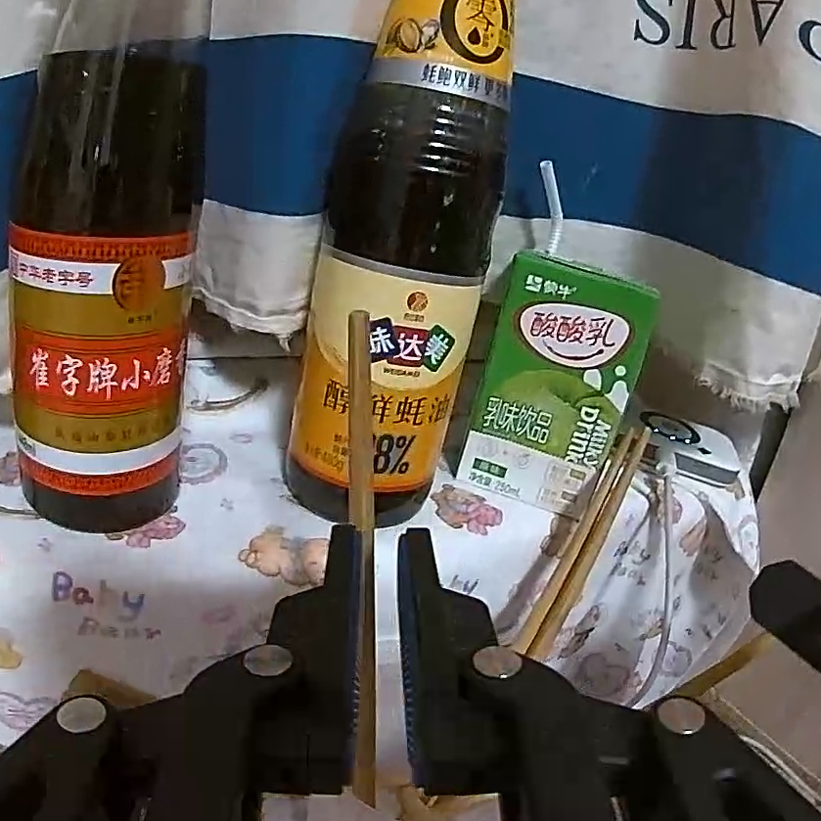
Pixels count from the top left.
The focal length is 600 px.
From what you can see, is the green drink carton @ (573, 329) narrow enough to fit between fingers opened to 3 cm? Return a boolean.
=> False
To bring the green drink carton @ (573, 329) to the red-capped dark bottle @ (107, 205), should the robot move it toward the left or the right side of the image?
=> Left.
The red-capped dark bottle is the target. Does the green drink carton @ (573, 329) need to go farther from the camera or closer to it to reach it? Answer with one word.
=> Closer.
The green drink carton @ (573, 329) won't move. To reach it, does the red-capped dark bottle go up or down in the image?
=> Down.
